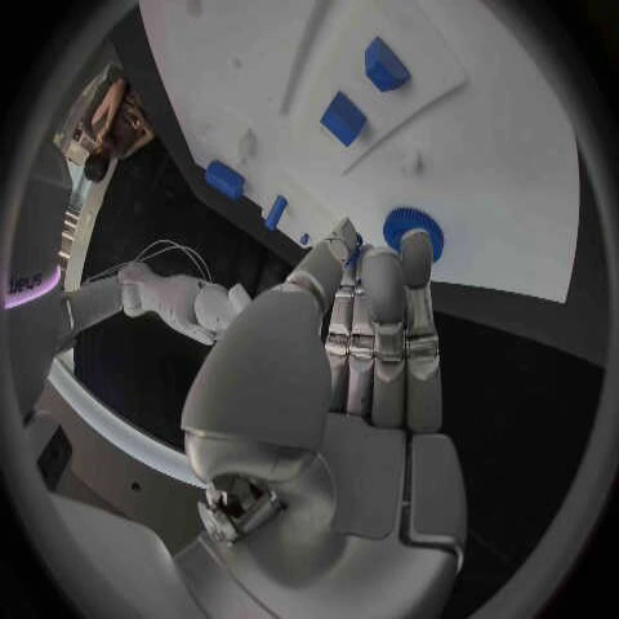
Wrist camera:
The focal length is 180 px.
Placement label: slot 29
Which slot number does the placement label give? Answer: The label gives slot 29.
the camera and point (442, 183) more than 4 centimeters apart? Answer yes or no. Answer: yes
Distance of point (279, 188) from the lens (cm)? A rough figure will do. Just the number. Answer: 20
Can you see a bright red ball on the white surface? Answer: No, there isn't one.
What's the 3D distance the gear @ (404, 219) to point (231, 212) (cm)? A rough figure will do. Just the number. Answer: 46
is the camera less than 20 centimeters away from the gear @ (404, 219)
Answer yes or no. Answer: yes
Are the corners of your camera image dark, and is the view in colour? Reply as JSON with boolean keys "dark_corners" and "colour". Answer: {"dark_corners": true, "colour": true}
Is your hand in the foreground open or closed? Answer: My hand is partly closed, with the thumb and a finger brought together at the tips.
